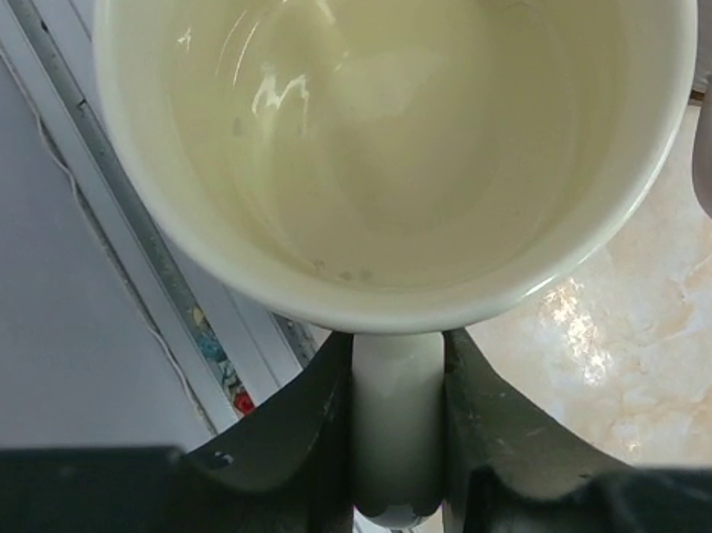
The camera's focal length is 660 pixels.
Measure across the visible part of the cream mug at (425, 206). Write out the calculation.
True span: about 7.2 cm
Opposite edges: (147, 206), (636, 206)
Apparent span = 636 - 147 = 489 px
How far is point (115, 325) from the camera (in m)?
0.231
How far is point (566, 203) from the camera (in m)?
0.115
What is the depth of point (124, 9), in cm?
9.7
